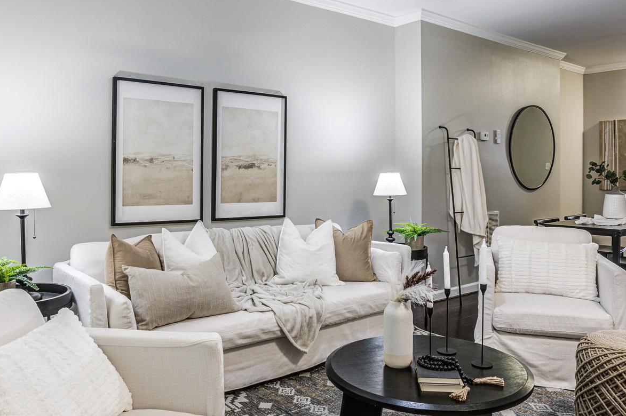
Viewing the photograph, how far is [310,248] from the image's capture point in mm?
3661

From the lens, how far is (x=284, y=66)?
4253 mm

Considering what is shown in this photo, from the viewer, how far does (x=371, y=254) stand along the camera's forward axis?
12.7 feet

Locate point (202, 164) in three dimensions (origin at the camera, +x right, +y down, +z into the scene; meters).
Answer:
(-0.80, -0.32, 3.81)

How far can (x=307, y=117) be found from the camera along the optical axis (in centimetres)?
444

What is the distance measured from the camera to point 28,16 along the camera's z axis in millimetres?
3040

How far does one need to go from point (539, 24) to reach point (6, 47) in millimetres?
4660

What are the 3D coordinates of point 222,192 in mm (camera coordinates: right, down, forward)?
(-667, -119, 3922)

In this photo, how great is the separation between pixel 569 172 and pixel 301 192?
180 inches

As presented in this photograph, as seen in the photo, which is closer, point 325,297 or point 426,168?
point 325,297

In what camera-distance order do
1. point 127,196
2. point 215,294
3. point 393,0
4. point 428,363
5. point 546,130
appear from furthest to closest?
point 546,130, point 393,0, point 127,196, point 215,294, point 428,363

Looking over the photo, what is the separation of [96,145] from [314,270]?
163 cm

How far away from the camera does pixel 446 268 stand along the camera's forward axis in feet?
7.14

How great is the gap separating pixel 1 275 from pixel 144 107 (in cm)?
142

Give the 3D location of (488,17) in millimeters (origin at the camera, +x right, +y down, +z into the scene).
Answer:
(1656, -1810, 4996)

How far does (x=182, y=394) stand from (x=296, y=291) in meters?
1.66

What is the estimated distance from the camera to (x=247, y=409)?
8.99 ft

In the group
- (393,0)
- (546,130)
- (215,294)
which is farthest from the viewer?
(546,130)

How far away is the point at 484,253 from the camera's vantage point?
90.4 inches

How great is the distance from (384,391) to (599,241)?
5.38m

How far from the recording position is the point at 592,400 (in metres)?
2.37

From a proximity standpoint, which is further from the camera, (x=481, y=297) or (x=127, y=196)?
(x=127, y=196)

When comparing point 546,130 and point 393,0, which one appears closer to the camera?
point 393,0
